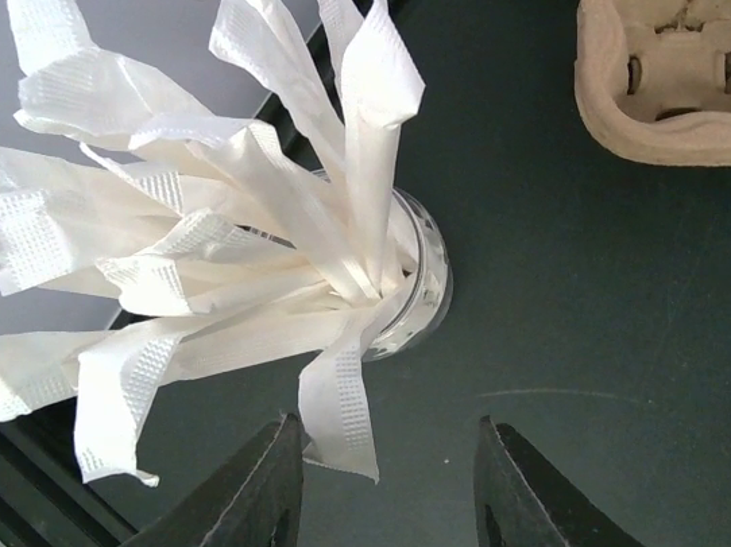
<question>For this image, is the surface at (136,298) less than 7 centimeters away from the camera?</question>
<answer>no</answer>
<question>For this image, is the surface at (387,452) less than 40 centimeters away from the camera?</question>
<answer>yes</answer>
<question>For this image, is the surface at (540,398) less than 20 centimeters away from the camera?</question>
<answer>no</answer>
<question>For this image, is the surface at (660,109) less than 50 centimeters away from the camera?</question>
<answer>yes</answer>
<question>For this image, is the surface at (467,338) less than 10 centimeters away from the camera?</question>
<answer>no</answer>
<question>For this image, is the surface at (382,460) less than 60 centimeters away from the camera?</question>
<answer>yes</answer>
